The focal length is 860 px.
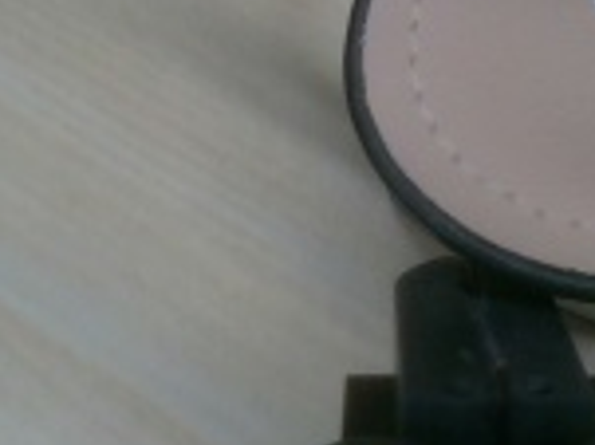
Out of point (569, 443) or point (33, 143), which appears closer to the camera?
point (569, 443)

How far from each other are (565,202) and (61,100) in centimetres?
9.8

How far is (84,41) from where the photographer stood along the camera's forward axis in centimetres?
15.5

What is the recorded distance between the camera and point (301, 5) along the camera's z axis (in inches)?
5.78

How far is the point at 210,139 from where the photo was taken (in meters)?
0.147

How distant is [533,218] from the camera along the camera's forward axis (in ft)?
0.286

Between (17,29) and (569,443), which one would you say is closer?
(569,443)

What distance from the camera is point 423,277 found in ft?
0.349

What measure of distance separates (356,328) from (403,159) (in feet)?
0.171

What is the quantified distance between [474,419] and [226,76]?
8.7cm

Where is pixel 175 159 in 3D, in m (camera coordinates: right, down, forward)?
(-0.020, -0.010, 0.148)

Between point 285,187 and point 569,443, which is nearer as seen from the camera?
point 569,443

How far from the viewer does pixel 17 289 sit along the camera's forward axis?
0.496 feet

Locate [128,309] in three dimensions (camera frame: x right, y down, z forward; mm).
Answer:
(-28, 15, 147)

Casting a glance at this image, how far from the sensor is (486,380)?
0.265ft

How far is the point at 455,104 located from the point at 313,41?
0.059 m

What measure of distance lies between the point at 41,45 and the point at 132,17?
0.017 metres

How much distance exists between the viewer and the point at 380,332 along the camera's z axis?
137 mm

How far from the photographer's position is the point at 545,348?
84mm

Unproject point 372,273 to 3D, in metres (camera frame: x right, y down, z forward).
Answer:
(0.012, 0.008, 0.138)
